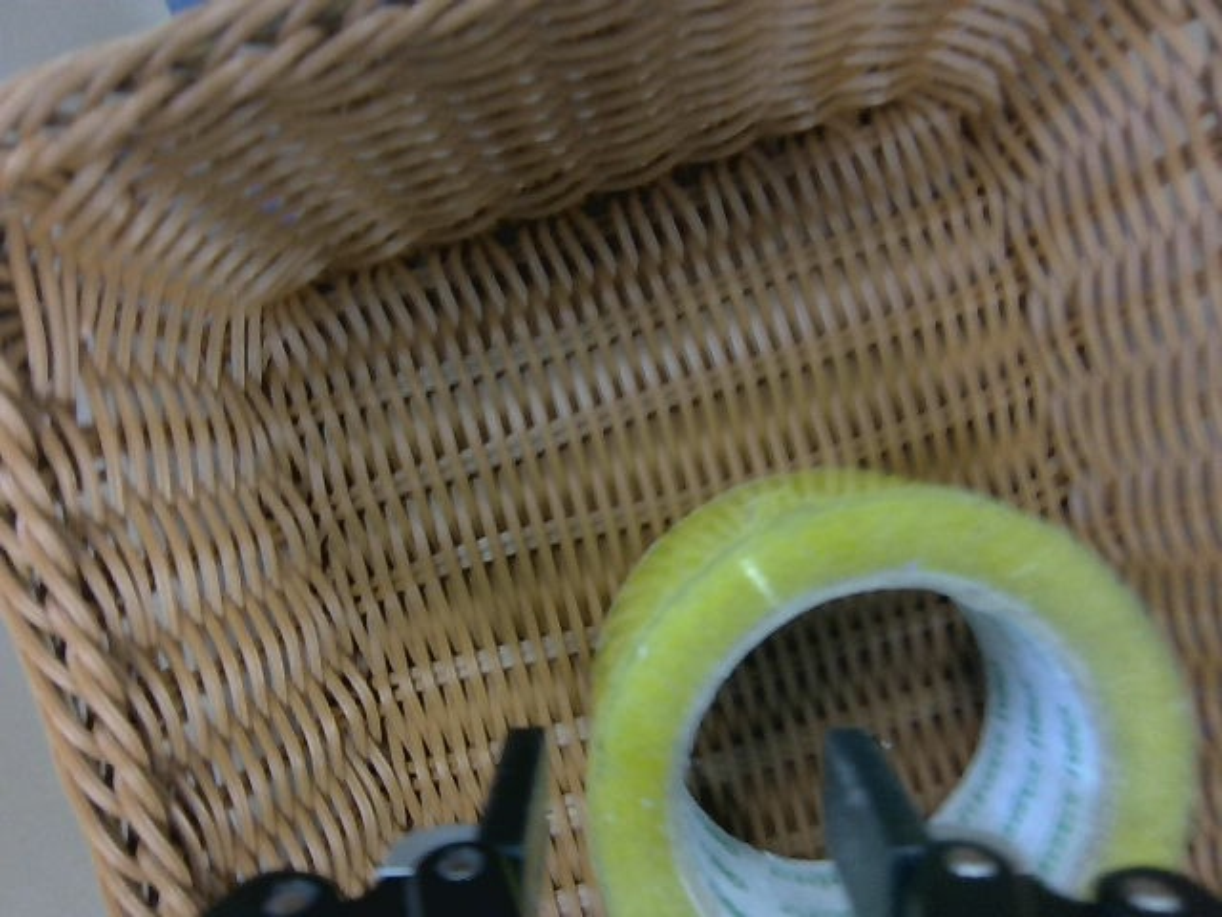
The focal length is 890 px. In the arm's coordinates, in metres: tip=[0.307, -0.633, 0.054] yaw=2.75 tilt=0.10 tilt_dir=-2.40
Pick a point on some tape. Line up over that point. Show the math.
Tape: at (879, 524)
Where the gripper would land: (682, 771)
Gap right in the image ≈ 0.036 m
Gap up in the image ≈ 0.045 m
Image right, in the arm's axes = (cos(yaw), sin(yaw)) = (cos(2.75), sin(2.75)) = (-0.924, 0.382)
Image up, in the arm's axes = (-sin(yaw), cos(yaw)) = (-0.382, -0.924)
Move = gap right * image right + gap up * image up = 0.036 * (-0.924, 0.382) + 0.045 * (-0.382, -0.924) = (-0.050, -0.028) m
Goal = tip + move = (0.307, -0.633) + (-0.050, -0.028) = (0.257, -0.661) m
Length of the move = sqrt((-0.050)^2 + (-0.028)^2) = 0.057 m
Lined up before moving (within 0.02 m)? 0.057 >= 0.02, so no
